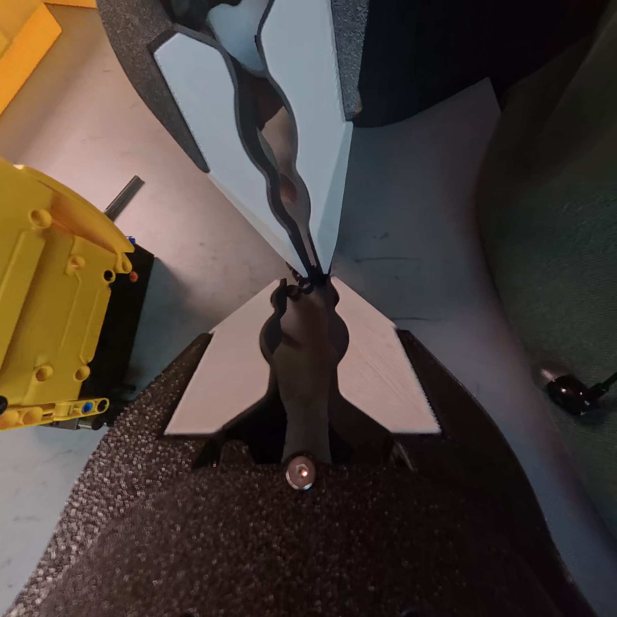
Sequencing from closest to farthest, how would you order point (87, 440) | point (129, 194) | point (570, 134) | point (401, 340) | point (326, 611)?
point (326, 611) < point (401, 340) < point (570, 134) < point (87, 440) < point (129, 194)

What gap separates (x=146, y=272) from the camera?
16.9 centimetres

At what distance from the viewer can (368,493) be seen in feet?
0.16

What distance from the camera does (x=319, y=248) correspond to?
0.12 m

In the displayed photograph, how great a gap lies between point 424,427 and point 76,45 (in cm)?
40.4

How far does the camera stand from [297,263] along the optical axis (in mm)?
129

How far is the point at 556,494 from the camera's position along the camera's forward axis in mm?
118

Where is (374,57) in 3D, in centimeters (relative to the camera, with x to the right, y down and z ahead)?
(4.3, -16.3, 16.8)

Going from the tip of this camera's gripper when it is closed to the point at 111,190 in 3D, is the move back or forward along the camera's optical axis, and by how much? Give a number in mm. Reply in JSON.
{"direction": "forward", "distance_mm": 41}

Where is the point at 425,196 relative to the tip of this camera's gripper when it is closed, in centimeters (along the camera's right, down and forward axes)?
(7.4, -5.6, 1.0)

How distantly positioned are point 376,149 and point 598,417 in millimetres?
179

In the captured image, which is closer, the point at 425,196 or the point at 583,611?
the point at 583,611

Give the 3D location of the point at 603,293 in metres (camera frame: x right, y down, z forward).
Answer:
(0.109, -0.005, 0.095)

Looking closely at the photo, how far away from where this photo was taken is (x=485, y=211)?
15.0cm

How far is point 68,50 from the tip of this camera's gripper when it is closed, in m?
0.33

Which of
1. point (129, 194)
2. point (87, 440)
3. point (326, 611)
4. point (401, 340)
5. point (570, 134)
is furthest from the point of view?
point (129, 194)

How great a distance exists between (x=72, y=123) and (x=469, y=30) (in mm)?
304

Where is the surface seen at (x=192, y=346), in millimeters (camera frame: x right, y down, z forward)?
(-40, 13, 89)

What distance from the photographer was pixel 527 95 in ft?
0.52

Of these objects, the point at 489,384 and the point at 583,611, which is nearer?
the point at 583,611

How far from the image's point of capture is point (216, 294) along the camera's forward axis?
0.16 m

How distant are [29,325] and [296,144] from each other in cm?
12.4

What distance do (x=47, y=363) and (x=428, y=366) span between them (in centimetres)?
14.8

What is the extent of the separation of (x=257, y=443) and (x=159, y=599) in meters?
0.11

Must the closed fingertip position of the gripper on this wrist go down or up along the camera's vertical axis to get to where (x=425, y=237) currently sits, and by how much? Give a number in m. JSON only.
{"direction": "up", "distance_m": 0.028}

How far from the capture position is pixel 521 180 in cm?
13.5

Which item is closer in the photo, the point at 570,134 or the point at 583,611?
the point at 583,611
